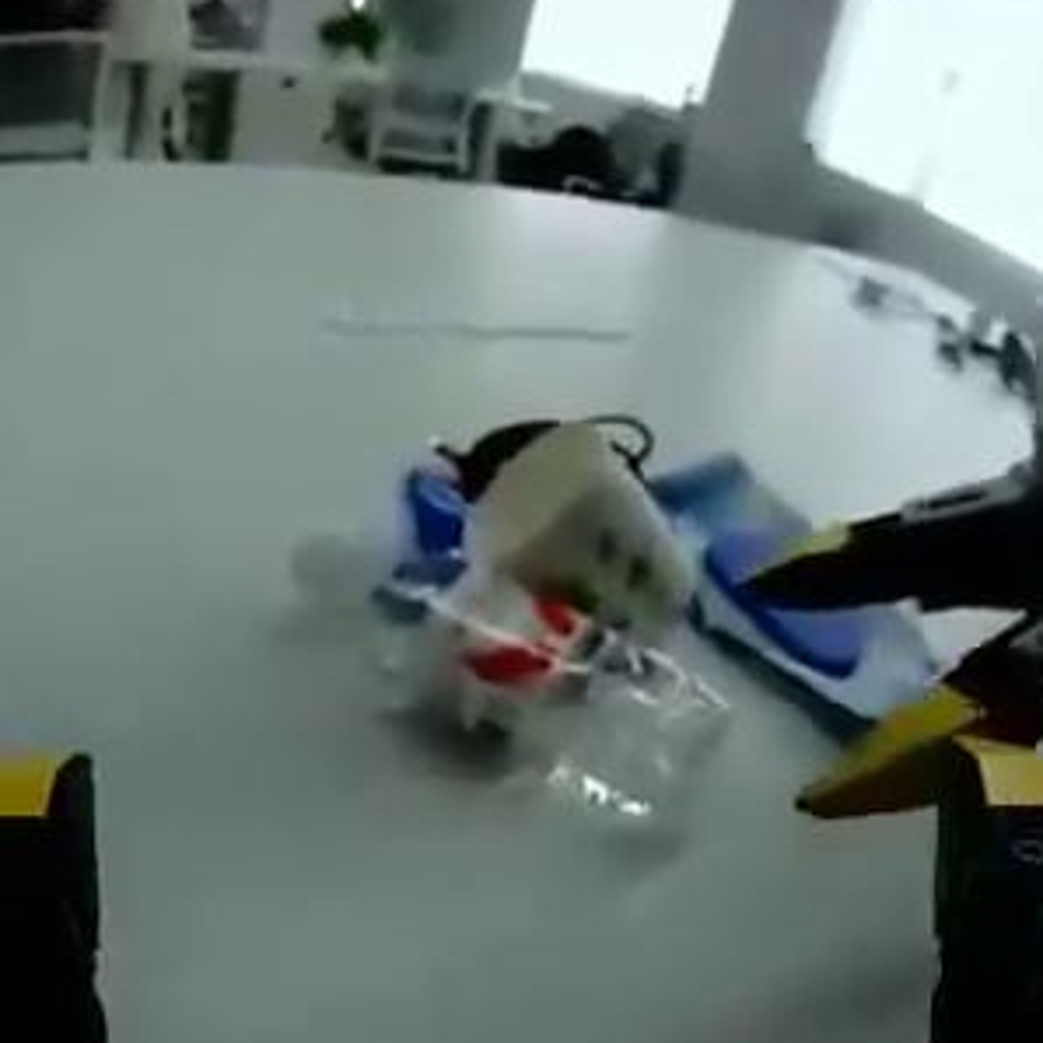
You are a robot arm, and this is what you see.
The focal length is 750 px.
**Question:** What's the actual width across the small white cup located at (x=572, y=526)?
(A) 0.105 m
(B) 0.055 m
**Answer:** B

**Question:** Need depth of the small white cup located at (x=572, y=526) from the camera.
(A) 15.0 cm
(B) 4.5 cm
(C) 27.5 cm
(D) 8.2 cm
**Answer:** C

